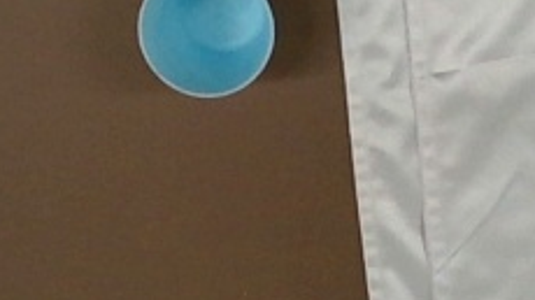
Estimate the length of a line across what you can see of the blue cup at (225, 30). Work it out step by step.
Physical size ≈ 8.4 cm
Edges: (140, 30), (273, 30)
Size in the image = 273 - 140 = 133 px
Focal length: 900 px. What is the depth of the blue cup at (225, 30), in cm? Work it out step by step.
Distance = focal length × physical size / size in the image = 900 × 8.4 / 133 = 56.8 cm
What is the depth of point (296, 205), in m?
0.606
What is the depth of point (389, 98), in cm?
58.8
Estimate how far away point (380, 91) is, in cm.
58.8
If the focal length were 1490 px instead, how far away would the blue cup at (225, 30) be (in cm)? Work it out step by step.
Distance = focal length × physical size / size in the image = 1490 × 8.4 / 133 = 94.1 cm
